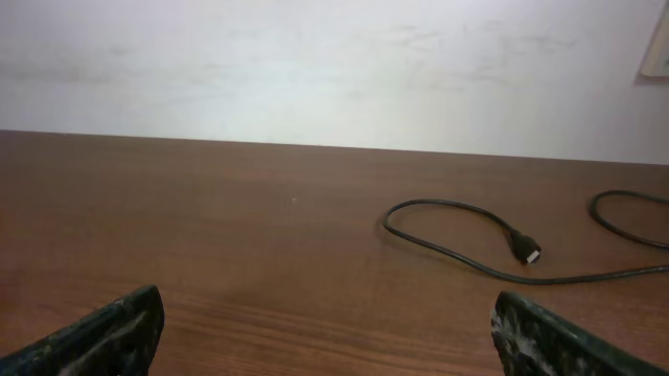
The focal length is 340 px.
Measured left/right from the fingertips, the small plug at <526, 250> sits 20 centimetres to the right.
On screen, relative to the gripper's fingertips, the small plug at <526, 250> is higher.
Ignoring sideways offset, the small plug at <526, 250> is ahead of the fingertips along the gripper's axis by 23 centimetres.
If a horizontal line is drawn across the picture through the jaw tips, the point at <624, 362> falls below it.
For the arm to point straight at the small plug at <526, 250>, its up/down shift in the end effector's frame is 14 centimetres down.
